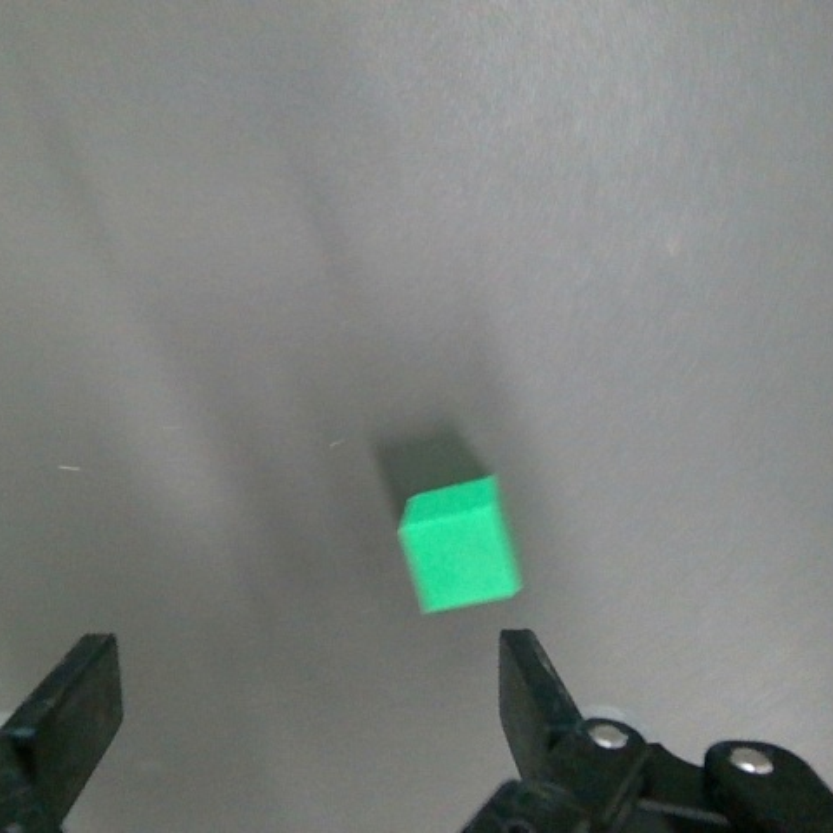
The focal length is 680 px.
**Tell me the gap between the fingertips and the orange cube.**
No orange cube in view, so I can't say.

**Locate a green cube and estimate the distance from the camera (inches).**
[457, 545], 9.5 inches

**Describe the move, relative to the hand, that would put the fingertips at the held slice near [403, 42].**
I don't see any held slice in this image.

